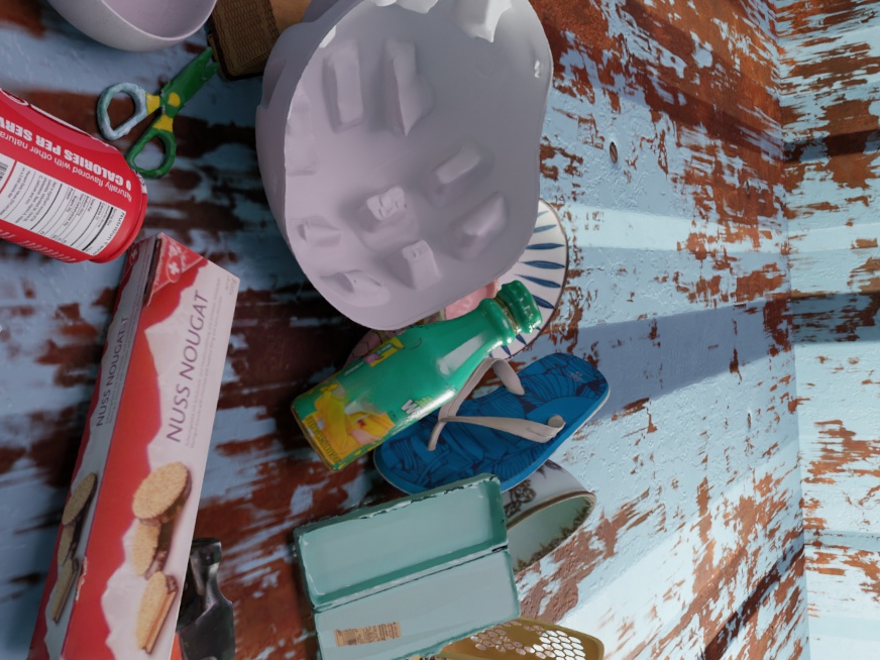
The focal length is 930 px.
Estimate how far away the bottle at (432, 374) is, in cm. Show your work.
Edges: (308, 439), (533, 296)
True size across the line of sight ≈ 21.4 cm
Apparent size = sqrt((533 - 308)^2 + (439 - 296)^2) = 267 px
Distance from the camera = focal length * true size / apparent size = 930 * 21.4 / 267 = 74.5 cm
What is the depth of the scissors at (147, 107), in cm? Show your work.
Edges: (95, 119), (217, 71)
True size across the line of sight ≈ 9.1 cm
Apparent size = sqrt((217 - 95)^2 + (119 - 71)^2) = 131 px
Distance from the camera = focal length * true size / apparent size = 930 * 9.1 / 131 = 64.6 cm
